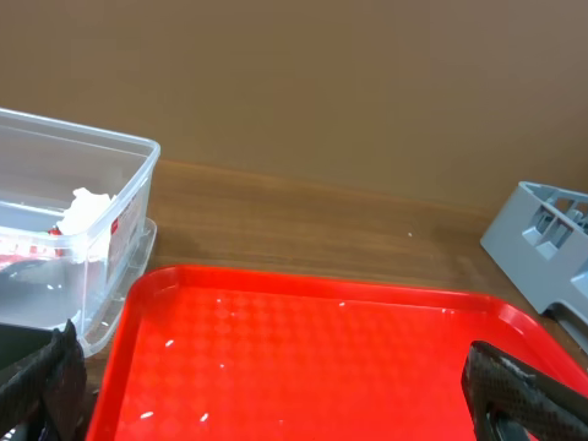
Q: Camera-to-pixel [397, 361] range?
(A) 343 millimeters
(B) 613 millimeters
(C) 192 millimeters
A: A
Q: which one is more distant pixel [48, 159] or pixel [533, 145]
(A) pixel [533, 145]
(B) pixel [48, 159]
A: A
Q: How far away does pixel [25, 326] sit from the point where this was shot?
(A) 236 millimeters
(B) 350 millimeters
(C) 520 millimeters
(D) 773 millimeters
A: A
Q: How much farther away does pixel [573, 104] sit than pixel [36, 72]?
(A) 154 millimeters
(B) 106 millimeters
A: A
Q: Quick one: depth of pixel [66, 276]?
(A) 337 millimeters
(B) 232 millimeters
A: B
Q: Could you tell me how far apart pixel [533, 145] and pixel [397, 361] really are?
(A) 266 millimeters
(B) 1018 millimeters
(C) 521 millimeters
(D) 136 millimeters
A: C
